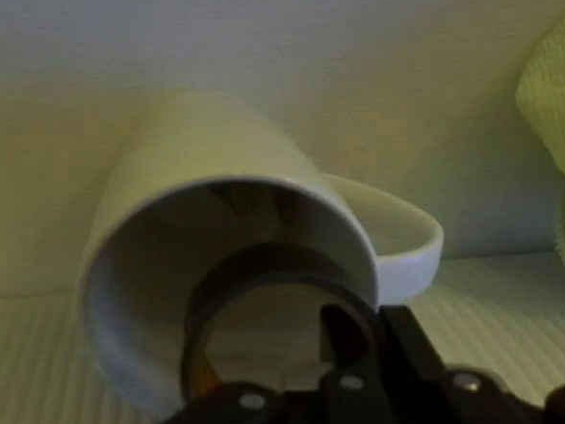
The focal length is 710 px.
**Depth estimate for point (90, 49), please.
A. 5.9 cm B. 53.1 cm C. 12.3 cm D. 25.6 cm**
D. 25.6 cm

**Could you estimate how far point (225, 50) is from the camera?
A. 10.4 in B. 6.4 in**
A. 10.4 in

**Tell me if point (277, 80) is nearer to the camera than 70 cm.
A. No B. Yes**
B. Yes

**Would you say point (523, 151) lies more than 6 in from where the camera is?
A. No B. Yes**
B. Yes

